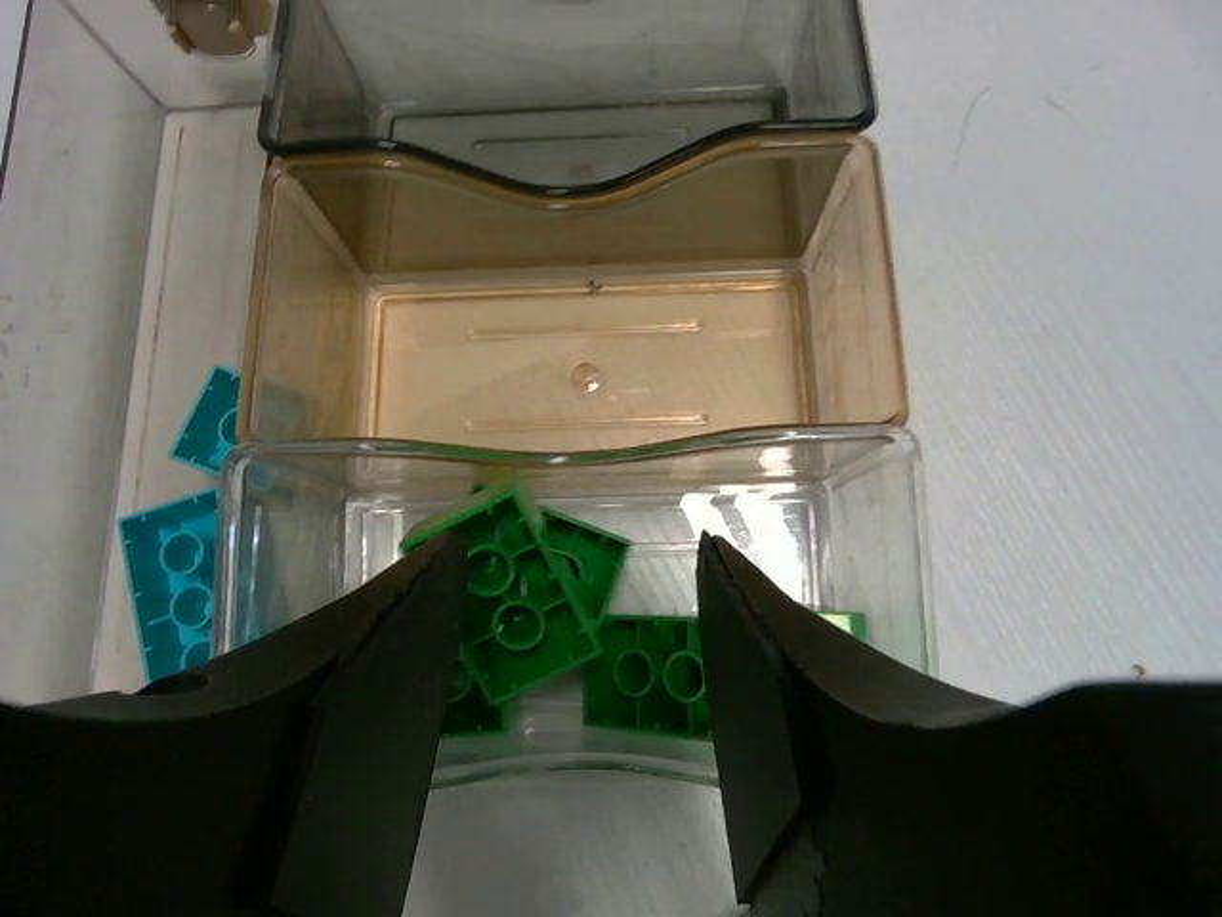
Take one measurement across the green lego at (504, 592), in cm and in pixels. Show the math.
True size ≈ 4.9 cm
Opposite edges: (457, 504), (549, 676)
Size in the image = √((549 − 457)² + (676 − 504)²) = 195 px
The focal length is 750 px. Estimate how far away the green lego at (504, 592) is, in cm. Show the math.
Distance = focal length × true size / size in the image = 750 × 4.9 / 195 = 18.8 cm
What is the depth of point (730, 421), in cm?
24.3
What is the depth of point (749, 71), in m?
0.27
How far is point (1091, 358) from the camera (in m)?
0.24
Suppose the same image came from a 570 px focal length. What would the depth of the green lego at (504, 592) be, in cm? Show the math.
Distance = focal length × true size / size in the image = 570 × 4.9 / 195 = 14.3 cm
